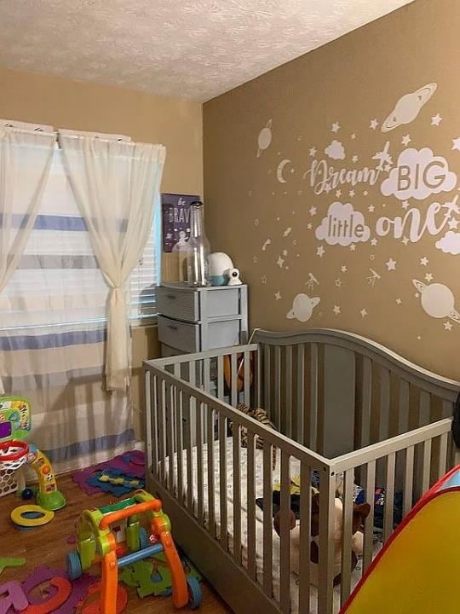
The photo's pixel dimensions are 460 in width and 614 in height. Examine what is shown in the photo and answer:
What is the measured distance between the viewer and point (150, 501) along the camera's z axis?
6.63ft

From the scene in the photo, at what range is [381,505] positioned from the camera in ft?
6.59

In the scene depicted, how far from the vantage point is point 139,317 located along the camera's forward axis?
10.9 ft

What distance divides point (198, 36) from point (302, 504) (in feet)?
6.50

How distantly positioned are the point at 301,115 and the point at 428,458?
1732mm

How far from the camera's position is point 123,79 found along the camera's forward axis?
2.91 metres

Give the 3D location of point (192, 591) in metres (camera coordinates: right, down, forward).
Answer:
(-0.14, 1.08, 1.95)

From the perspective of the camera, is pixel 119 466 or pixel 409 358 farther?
pixel 119 466

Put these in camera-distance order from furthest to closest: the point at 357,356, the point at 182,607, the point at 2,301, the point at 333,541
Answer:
the point at 2,301 → the point at 357,356 → the point at 182,607 → the point at 333,541

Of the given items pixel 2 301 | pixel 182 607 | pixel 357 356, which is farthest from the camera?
pixel 2 301

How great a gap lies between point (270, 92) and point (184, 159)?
0.77 metres

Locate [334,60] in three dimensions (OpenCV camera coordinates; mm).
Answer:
(485, -1142, 2393)

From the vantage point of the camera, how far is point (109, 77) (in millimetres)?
2863

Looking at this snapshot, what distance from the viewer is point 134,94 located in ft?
10.2

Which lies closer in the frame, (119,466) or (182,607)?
(182,607)

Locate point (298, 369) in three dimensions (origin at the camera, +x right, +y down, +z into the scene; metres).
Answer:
(0.35, 0.32, 2.66)

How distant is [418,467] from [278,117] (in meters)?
1.87

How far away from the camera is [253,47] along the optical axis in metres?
2.44

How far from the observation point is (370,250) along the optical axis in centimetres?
230

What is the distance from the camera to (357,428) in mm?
2377

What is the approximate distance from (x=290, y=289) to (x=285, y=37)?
1210 millimetres

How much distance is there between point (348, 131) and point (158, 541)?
196cm

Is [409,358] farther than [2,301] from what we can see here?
No
